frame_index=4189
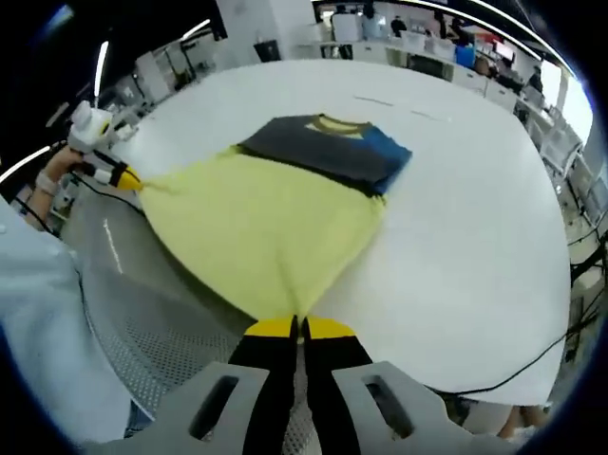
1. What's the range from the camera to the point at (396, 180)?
around 29.3 cm
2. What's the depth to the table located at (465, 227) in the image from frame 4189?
around 22.7 cm
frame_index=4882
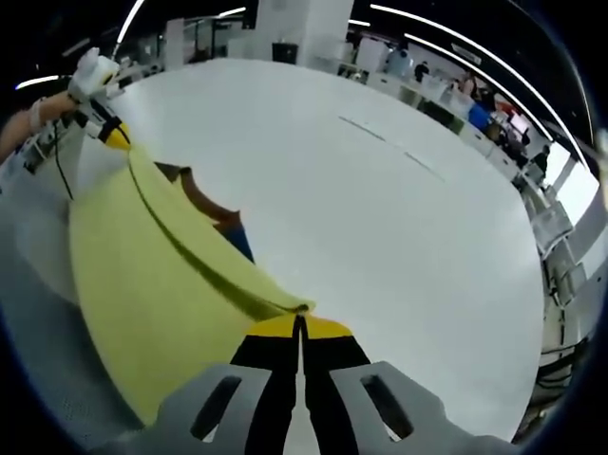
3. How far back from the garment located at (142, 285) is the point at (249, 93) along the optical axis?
around 34.2 cm
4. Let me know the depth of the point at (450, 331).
around 15.0 cm
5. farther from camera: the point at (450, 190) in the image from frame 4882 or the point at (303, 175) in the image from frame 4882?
the point at (450, 190) in the image from frame 4882
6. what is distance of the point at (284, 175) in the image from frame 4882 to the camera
around 25.6 cm
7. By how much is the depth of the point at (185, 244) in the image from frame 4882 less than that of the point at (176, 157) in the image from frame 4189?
30.6 cm
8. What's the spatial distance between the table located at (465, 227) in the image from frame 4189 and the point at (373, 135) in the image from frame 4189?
around 24.7 cm
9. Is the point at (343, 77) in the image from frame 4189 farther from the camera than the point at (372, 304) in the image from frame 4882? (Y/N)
Y
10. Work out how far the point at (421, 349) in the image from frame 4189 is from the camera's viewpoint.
around 16.2 cm
